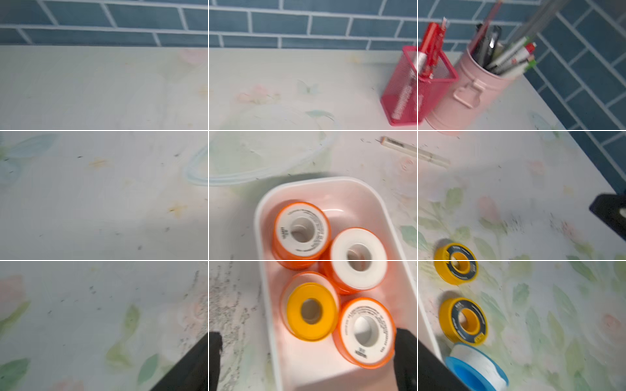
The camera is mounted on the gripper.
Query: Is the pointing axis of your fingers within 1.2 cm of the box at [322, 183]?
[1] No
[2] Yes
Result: 1
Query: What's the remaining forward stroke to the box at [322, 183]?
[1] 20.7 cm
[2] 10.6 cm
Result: 1
